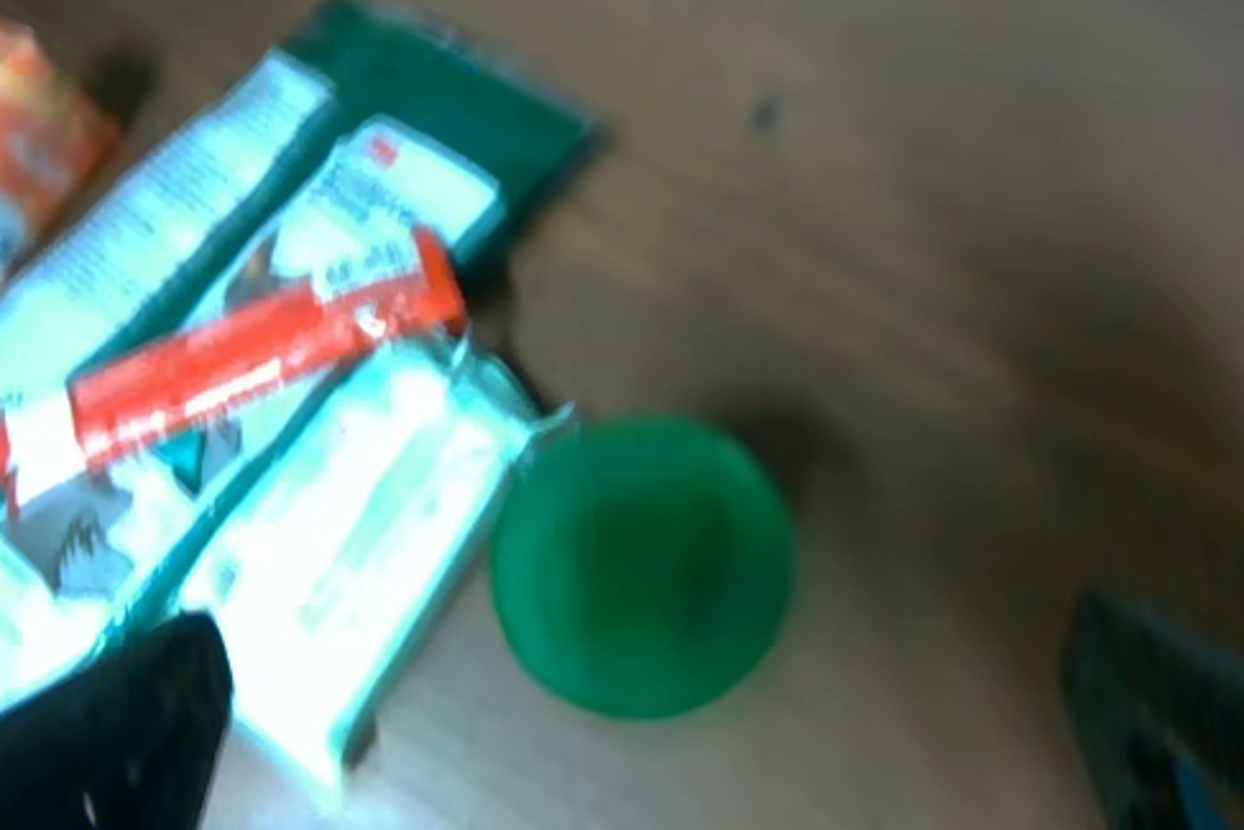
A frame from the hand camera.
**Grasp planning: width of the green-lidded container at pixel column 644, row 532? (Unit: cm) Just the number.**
6.5

